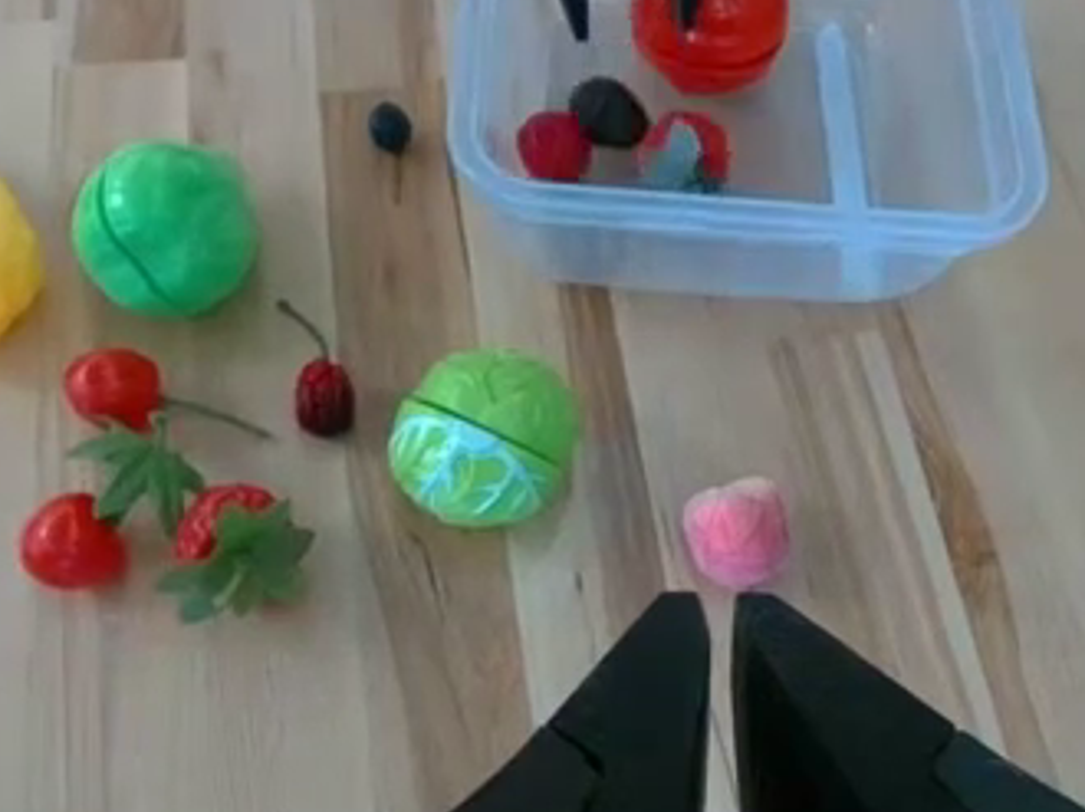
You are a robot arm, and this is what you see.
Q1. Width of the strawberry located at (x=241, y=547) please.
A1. I'd estimate 3.5 centimetres.

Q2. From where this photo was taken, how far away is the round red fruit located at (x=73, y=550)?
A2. The camera is 28.4 centimetres from the round red fruit located at (x=73, y=550).

